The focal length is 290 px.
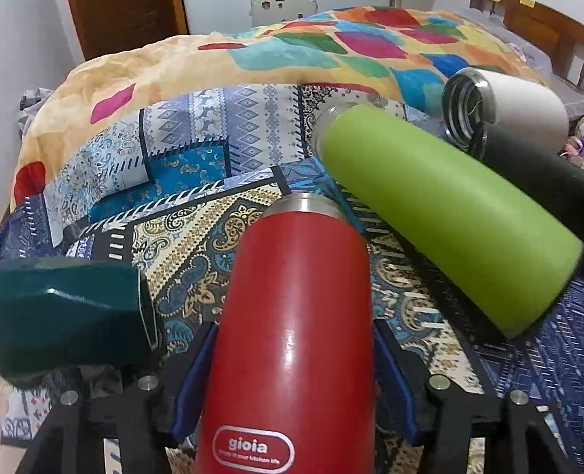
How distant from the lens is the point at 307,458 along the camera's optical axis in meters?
0.057

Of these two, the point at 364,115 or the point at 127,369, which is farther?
the point at 364,115

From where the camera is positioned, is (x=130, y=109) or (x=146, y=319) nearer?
(x=146, y=319)

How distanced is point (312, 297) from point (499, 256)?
0.084m

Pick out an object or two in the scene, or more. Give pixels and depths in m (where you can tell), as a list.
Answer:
- white flask (511,104): 0.168 m
- patterned cloth (191,241): 0.185 m
- green flask (450,217): 0.119 m
- dark teal cup (64,311): 0.090 m
- red flask (295,349): 0.079 m
- black flask (577,203)

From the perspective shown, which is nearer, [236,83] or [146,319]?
[146,319]

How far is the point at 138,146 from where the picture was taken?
329mm

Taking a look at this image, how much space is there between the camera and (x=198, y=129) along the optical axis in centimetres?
33.8

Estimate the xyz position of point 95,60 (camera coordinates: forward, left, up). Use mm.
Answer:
(480, 476, 435)

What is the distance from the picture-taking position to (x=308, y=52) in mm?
431

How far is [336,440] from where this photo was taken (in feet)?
0.207

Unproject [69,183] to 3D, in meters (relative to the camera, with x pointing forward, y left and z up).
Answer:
(0.345, 0.344, 0.088)

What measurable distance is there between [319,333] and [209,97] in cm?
35.6

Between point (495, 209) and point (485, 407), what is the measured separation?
3.38 inches

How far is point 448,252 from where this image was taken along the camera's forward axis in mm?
124

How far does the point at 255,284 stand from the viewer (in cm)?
9.5

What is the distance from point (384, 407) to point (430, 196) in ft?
0.332

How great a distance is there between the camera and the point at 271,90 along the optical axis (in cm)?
36.5
